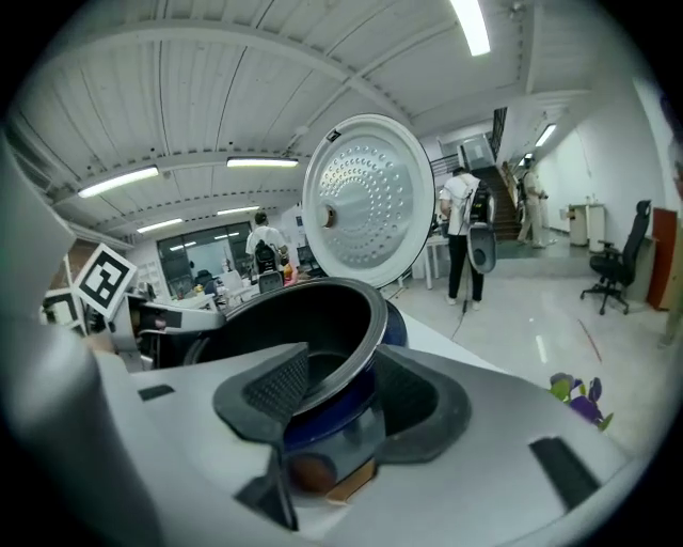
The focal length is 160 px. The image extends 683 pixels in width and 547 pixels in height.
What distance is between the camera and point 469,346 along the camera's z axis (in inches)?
43.03

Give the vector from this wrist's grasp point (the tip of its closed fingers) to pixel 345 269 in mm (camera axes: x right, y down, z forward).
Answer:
(15, -50, 180)

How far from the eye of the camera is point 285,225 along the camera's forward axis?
5.08 m

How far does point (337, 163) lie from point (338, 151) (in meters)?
0.02

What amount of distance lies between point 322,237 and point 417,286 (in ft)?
8.29

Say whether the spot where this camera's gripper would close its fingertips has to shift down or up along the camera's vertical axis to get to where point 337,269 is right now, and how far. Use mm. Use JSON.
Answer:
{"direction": "up", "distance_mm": 50}

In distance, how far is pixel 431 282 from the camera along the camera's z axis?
2.28m

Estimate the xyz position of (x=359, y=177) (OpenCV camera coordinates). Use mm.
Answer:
(27, -135, 222)

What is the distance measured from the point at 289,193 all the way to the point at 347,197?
519.8cm

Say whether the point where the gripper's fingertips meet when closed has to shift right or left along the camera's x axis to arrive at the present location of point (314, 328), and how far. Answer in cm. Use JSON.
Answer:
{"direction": "left", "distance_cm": 2.6}

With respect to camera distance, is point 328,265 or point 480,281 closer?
point 328,265

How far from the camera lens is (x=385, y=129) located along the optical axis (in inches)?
6.21

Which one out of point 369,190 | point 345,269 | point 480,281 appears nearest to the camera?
point 369,190

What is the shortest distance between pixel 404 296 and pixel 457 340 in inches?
43.27

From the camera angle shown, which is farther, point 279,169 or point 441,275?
point 279,169

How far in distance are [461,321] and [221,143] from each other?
3881mm

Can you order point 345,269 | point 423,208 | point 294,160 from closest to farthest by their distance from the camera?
1. point 423,208
2. point 345,269
3. point 294,160

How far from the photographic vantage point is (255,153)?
7.429 ft

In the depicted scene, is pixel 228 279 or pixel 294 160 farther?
pixel 228 279

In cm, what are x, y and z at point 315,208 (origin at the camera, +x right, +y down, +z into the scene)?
(-5.3, -12.2, 31.9)

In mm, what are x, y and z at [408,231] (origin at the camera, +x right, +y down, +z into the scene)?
(79, -43, 180)

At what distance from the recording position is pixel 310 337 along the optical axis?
0.19 metres

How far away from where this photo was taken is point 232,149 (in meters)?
1.93

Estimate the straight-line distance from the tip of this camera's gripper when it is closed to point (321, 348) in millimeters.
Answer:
93

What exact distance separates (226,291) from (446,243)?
4.20 meters

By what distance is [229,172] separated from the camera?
8.393 ft

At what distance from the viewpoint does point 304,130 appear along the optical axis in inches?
68.59
